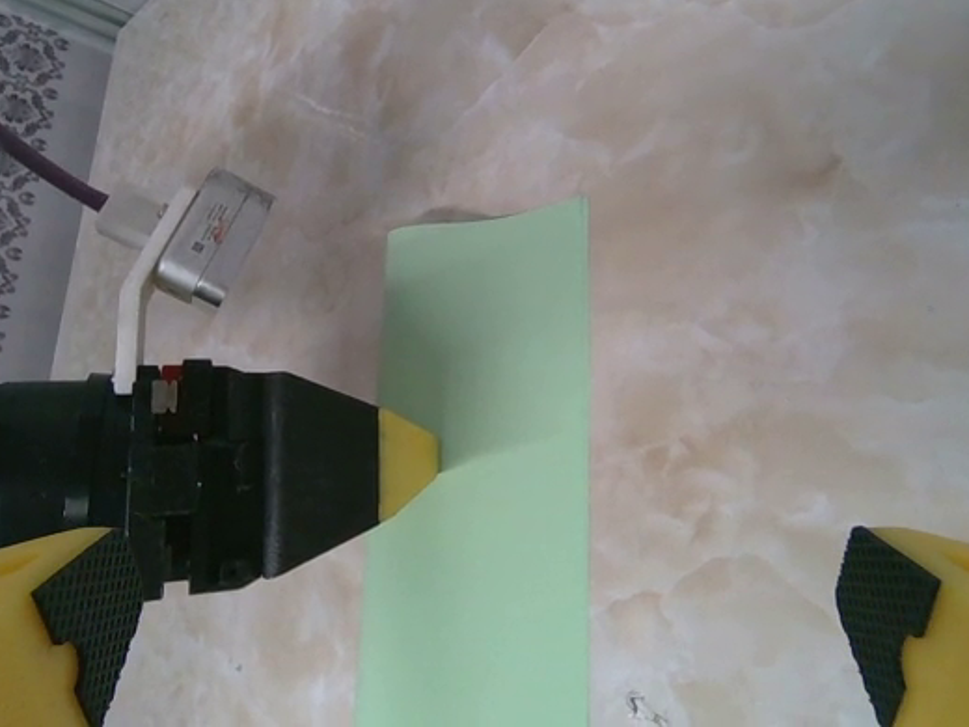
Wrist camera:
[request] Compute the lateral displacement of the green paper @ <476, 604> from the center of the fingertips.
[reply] 0.4 centimetres to the left to line up with the green paper @ <476, 604>.
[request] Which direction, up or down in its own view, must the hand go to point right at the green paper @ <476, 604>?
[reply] Down, in the image.
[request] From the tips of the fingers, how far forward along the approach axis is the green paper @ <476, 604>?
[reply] 11.0 centimetres or so.
